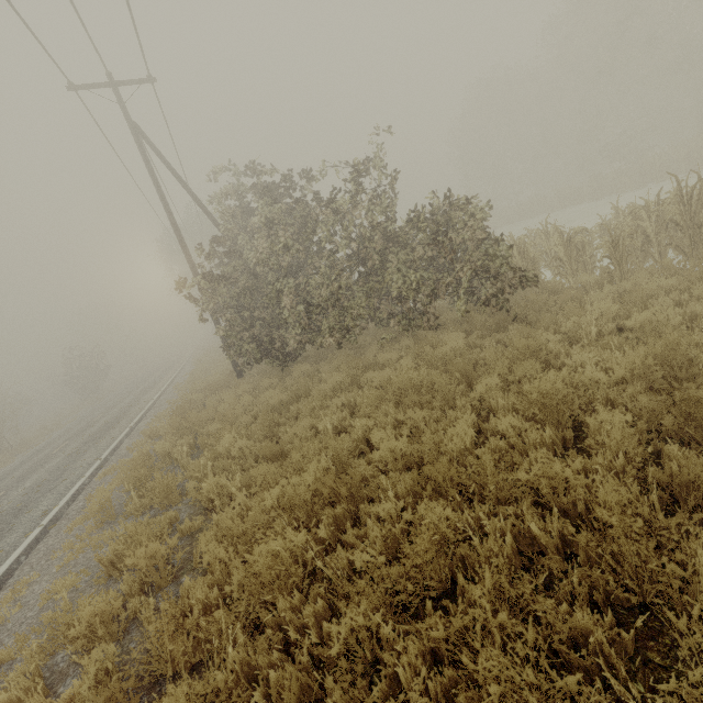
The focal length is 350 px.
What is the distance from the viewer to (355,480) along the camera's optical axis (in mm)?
4434

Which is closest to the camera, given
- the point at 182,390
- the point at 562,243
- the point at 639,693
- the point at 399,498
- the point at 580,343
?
the point at 639,693

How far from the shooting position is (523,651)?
2.09 metres

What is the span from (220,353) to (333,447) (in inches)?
986

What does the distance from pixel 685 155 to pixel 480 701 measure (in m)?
30.3

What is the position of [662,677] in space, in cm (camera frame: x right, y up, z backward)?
(186, -195, -210)

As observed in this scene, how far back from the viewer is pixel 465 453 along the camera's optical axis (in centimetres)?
423

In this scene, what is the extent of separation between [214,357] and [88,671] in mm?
24282

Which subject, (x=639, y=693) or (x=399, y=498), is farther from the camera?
(x=399, y=498)

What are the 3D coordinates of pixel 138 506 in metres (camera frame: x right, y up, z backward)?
(-4.04, -2.96, -6.69)

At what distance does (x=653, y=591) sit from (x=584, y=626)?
54cm

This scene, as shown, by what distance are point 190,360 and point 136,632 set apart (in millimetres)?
34822

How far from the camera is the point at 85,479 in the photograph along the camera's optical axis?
32.4 feet

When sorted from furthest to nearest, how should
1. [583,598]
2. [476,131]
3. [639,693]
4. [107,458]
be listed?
1. [476,131]
2. [107,458]
3. [583,598]
4. [639,693]

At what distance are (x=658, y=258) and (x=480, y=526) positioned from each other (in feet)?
28.7

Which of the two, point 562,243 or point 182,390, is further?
point 182,390

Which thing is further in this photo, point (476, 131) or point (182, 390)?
point (476, 131)

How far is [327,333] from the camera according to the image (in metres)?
9.55

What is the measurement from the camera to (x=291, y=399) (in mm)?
8852

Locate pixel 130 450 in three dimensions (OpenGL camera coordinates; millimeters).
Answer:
(-7104, -3190, -11281)

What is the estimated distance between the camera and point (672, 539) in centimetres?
252

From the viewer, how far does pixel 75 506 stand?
8398 millimetres
